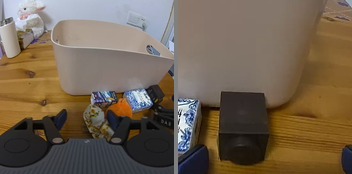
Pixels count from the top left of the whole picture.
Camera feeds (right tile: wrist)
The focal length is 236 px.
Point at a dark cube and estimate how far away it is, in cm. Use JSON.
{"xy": [243, 127], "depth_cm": 14.6}
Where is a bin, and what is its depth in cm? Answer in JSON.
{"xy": [178, 23], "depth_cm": 12.9}
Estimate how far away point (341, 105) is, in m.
0.230
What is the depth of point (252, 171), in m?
0.158
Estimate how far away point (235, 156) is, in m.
0.150
